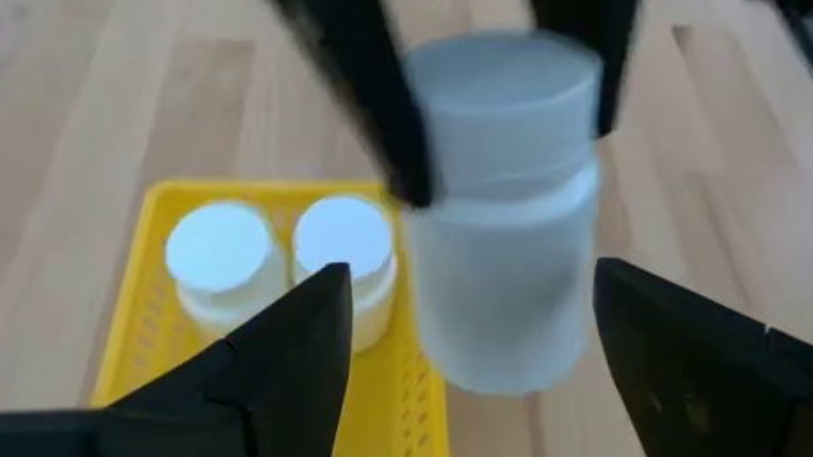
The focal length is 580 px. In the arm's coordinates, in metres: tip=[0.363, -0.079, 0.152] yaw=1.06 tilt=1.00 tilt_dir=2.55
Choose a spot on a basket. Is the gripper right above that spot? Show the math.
Basket: at (388, 456)
Spot straight below the gripper: (469, 278)
Offset right in the image ≈ -0.003 m
Offset up in the image ≈ 0.001 m
Image right, in the arm's axes = (cos(yaw), sin(yaw)) = (cos(1.06), sin(1.06)) = (0.489, 0.872)
Image up, in the arm's axes = (-sin(yaw), cos(yaw)) = (-0.872, 0.489)
Move = offset right × image right + offset up × image up = -0.003 × (0.489, 0.872) + 0.001 × (-0.872, 0.489) = (-0.002, -0.002) m
Target = tip + move = (0.363, -0.079) + (-0.002, -0.002) = (0.361, -0.081) m
Length of the move = √((-0.002)² + (-0.002)²) = 0.003 m
Lined up (within 0.02 m)? 0.003 < 0.02, so yes
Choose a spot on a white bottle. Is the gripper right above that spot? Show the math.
White bottle: at (508, 84)
Spot straight below the gripper: (469, 278)
Offset right in the image ≈ 0.001 m
Offset up in the image ≈ 0.020 m
Image right, in the arm's axes = (cos(yaw), sin(yaw)) = (cos(1.06), sin(1.06)) = (0.489, 0.872)
Image up, in the arm's axes = (-sin(yaw), cos(yaw)) = (-0.872, 0.489)
Move = offset right × image right + offset up × image up = 0.001 × (0.489, 0.872) + 0.020 × (-0.872, 0.489) = (-0.017, 0.011) m
Target = tip + move = (0.363, -0.079) + (-0.017, 0.011) = (0.346, -0.068) m
Length of the move = √((-0.017)² + 0.011²) = 0.02025 m
Lined up (within 0.02 m)? 0.02025 ≥ 0.02, so no
